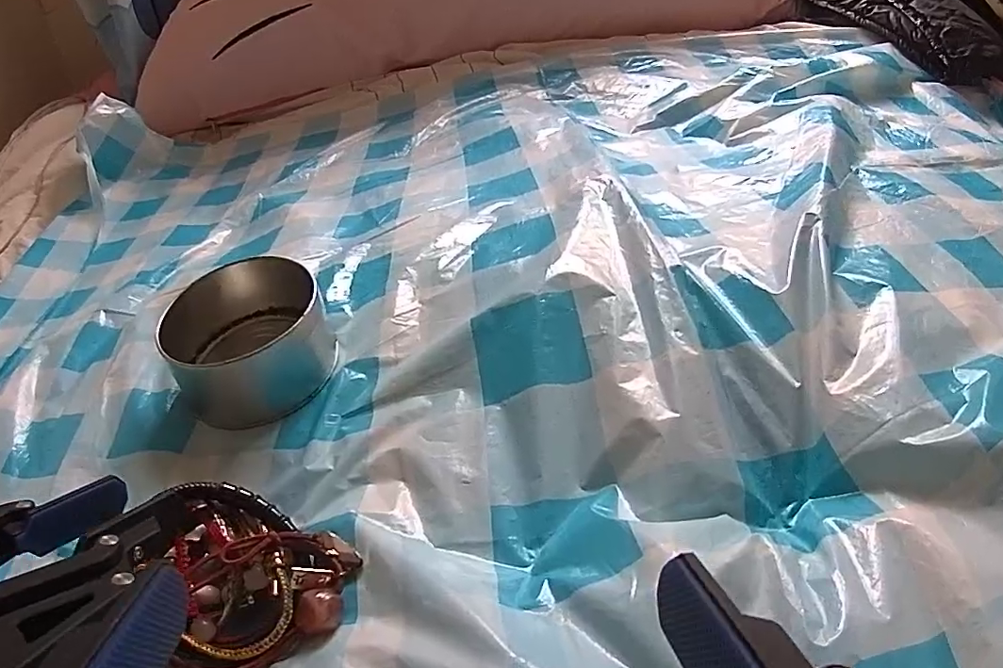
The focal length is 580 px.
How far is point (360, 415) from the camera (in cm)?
29.5
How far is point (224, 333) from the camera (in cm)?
35.3
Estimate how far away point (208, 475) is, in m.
0.288
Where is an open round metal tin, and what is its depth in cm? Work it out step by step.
Location: (250, 386)
Edges: (173, 377), (323, 310)
Apparent size = √((323 - 173)² + (377 - 310)²) = 164 px
Real size ≈ 8.9 cm
Distance = focal length · real size / apparent size = 580 · 8.9 / 164 = 31.5 cm
